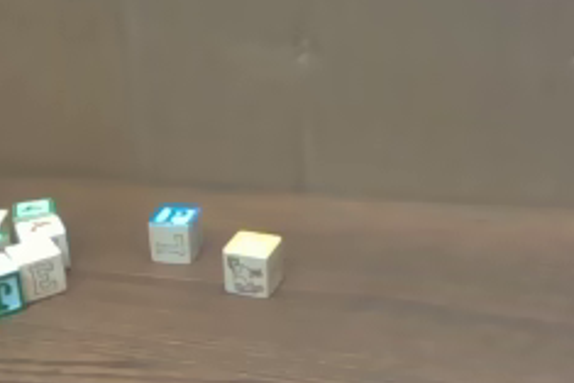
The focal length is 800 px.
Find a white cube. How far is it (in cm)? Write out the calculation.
Location: (252, 252)
Edges: (252, 232), (252, 296)
Span in pixels = 296 - 232 = 64 px
Real span ≈ 4.0 cm
Depth = focal length * real span / span in pixels = 800 * 4.0 / 64 = 50.0 cm
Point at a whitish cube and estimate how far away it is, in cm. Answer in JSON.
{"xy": [177, 218], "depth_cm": 54.4}
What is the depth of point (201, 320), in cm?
48.3
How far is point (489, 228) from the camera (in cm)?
56.7
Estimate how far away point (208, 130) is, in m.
0.66
